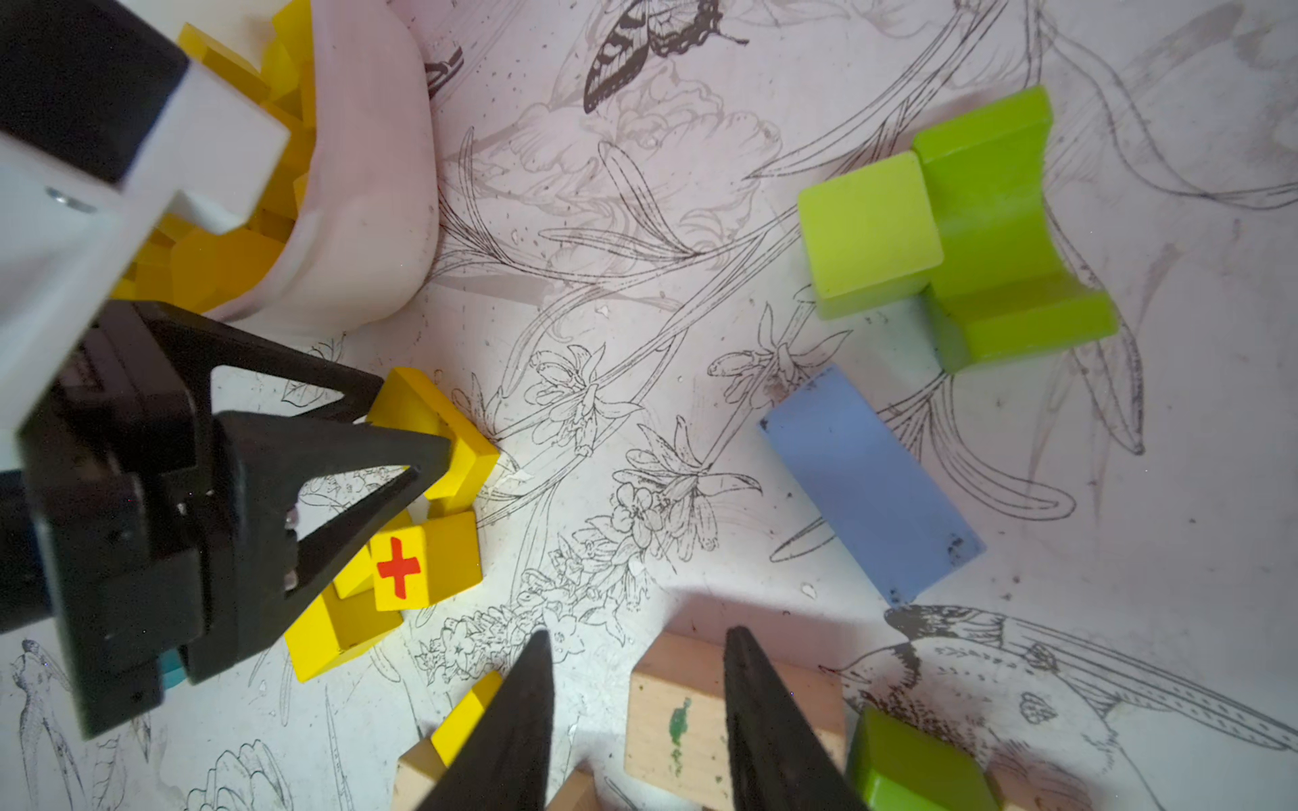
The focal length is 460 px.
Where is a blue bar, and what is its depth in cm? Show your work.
Location: (871, 484)
Endpoints: (824, 520), (911, 454)
Apparent size = sqrt((911 - 824)^2 + (520 - 454)^2) = 109 px
Actual size: about 2.9 cm
Distance from the camera = focal length * actual size / apparent size = 460 * 2.9 / 109 = 12.2 cm
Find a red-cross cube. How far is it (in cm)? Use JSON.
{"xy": [399, 567], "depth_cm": 17.5}
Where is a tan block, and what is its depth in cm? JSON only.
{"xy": [681, 708], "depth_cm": 13.2}
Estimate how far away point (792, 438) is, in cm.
13.8
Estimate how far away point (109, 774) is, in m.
0.299
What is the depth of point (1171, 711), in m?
0.115
